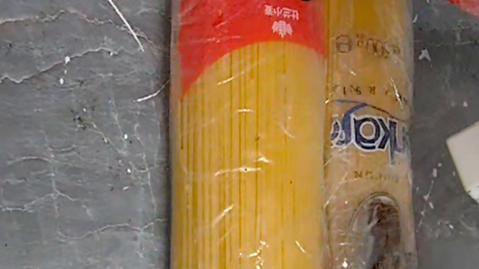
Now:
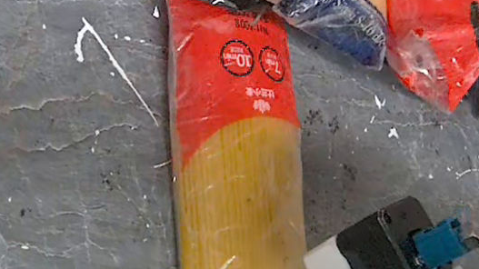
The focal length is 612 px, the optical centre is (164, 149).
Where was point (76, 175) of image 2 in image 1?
[41, 113]
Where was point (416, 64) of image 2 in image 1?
out of view
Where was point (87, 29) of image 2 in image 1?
out of view
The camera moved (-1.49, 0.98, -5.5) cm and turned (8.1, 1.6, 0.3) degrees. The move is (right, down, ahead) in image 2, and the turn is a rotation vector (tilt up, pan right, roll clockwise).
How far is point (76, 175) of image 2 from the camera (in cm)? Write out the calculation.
In image 1: (41, 113)
Lens distortion: small
Without the rotation = (41, 113) rotated by (-8.1, -1.6, -0.3) degrees = (23, 200)
Shift in x = 23 − 76 = -53 px
Pixels from centre = 23 − 164 = -141 px
Depth = (focal length × move right − pixels from centre × move ahead) ÷ shift = (612 × (-1.49) − (-141) × (-5.5)) ÷ (-53) = (-911.88 − 775.5) ÷ (-53) = -1687.38 ÷ (-53) = 31.8 cm
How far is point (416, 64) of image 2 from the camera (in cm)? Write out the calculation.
In image 1: out of view, so can't triangulate
Estimated depth ≈ 34.1 cm
